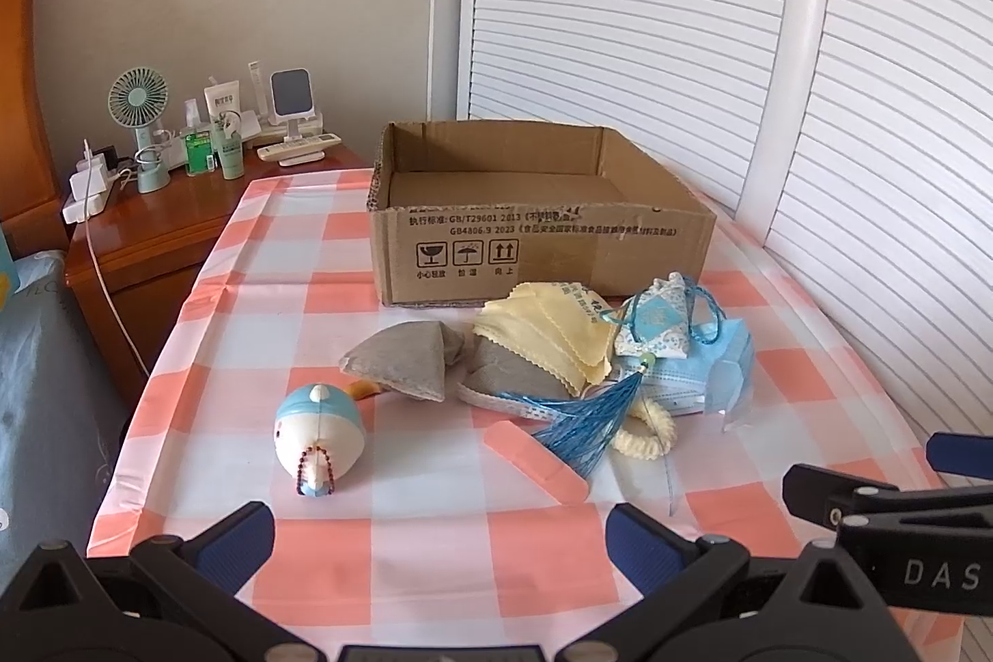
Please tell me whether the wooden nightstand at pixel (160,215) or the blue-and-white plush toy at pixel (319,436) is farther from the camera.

It would be the wooden nightstand.

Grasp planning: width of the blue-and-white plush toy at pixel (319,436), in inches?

Probably around 1.7 in.

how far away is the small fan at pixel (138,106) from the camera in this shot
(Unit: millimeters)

I'd say 599 mm.

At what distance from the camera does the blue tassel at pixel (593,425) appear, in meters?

The blue tassel at pixel (593,425) sits about 0.265 m away.

